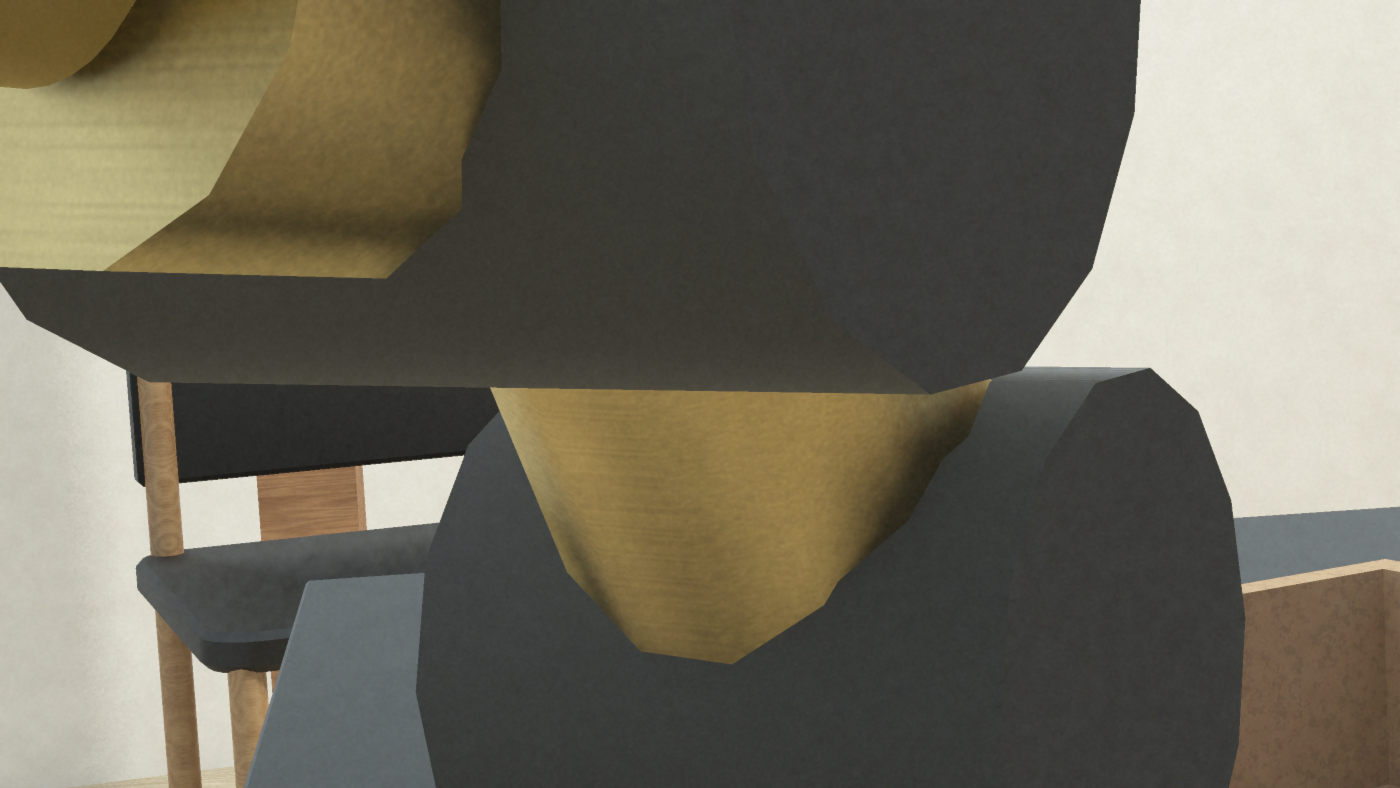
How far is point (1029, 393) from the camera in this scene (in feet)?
1.570

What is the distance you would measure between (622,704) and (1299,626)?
1.636ft

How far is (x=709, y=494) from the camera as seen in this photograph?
0.455 meters

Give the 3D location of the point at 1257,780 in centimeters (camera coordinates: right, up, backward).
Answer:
(17.8, -12.3, -93.3)

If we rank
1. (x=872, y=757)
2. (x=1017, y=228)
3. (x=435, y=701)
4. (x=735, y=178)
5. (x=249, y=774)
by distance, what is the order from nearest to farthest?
(x=735, y=178)
(x=1017, y=228)
(x=872, y=757)
(x=435, y=701)
(x=249, y=774)

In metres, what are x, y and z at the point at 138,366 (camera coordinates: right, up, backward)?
(-0.070, 0.003, -0.366)

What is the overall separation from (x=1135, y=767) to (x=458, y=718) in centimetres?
11.6

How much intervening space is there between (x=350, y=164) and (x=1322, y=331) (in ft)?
12.839

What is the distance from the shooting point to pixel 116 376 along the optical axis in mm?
3569

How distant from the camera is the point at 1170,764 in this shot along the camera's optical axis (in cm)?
50.5

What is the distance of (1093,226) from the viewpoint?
0.350 metres

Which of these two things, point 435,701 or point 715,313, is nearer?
point 715,313

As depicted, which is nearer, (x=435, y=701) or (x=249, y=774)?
(x=435, y=701)

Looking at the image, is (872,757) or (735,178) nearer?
(735,178)

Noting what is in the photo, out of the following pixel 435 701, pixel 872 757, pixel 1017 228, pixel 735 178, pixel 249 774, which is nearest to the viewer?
pixel 735 178

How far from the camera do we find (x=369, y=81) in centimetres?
28.2

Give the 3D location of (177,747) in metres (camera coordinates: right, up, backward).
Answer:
(-0.443, -0.300, -2.475)

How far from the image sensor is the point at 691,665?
0.477 meters

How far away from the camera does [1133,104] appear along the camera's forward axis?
1.182ft

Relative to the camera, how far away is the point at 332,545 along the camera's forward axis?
246.4 centimetres

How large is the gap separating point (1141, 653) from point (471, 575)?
0.115m

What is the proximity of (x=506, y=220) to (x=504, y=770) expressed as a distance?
0.701ft

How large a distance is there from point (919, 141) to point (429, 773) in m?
0.777
